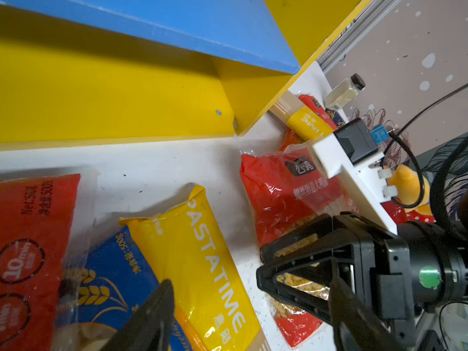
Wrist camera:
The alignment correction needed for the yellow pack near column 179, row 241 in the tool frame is 68 mm left and 69 mm down.
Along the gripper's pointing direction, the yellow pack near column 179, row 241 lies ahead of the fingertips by 93 mm.
